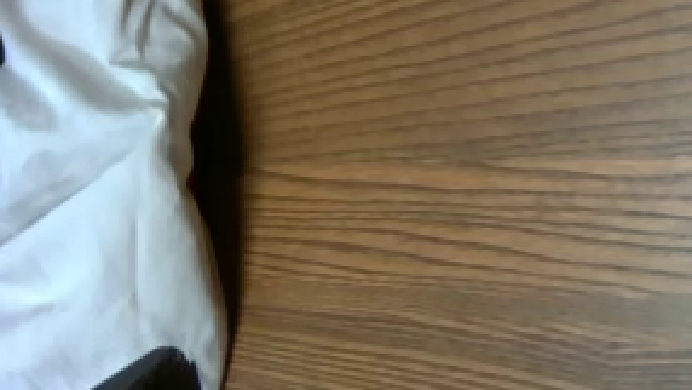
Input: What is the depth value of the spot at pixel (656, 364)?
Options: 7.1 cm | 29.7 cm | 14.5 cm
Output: 29.7 cm
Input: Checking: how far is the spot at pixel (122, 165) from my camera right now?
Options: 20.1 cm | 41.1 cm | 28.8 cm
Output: 41.1 cm
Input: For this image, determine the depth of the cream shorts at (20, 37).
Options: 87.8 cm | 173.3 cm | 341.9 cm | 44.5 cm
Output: 44.5 cm
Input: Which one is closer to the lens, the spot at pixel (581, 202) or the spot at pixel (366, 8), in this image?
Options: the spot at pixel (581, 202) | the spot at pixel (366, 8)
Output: the spot at pixel (581, 202)
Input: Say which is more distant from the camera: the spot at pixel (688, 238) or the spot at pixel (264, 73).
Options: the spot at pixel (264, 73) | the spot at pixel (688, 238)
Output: the spot at pixel (264, 73)
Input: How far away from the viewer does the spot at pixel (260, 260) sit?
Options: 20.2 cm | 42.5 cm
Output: 42.5 cm
